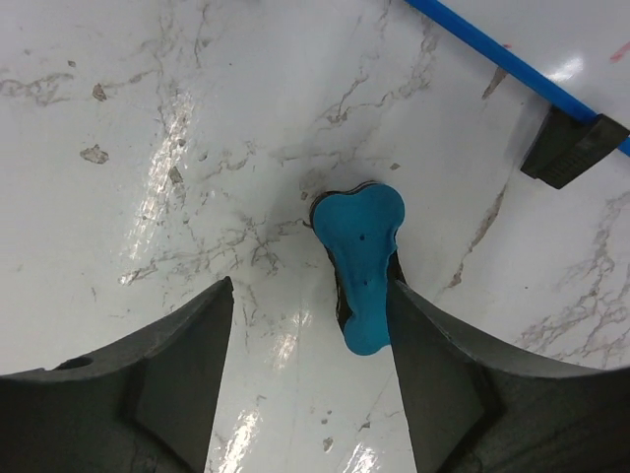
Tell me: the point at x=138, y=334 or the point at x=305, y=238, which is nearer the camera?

the point at x=138, y=334

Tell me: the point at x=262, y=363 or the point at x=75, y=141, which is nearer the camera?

the point at x=75, y=141

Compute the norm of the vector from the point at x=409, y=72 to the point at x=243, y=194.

8.9 cm

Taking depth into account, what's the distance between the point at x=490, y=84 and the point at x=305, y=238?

10.6 cm

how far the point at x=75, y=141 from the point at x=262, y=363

13.1 cm

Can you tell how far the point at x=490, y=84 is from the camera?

16.7 cm

